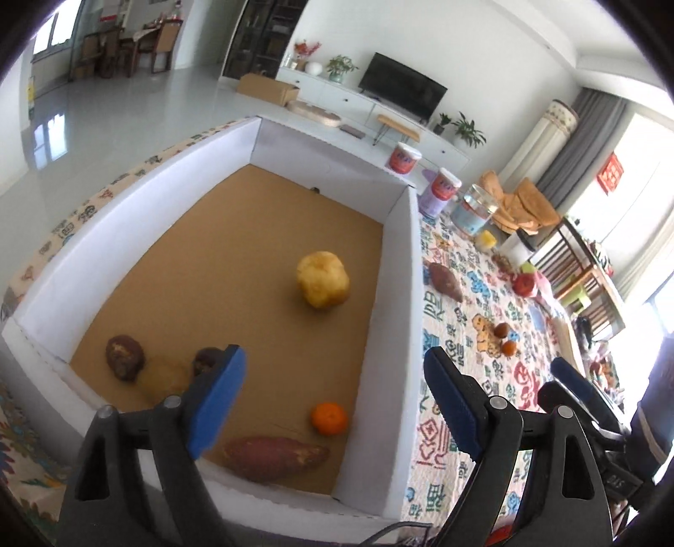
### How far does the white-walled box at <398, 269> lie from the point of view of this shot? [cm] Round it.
~31 centimeters

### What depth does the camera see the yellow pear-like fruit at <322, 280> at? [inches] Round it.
~11 inches

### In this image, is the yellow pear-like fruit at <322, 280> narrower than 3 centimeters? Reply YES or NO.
NO

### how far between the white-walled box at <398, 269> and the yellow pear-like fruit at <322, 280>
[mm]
~98 millimeters

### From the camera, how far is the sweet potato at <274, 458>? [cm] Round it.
~16 centimeters

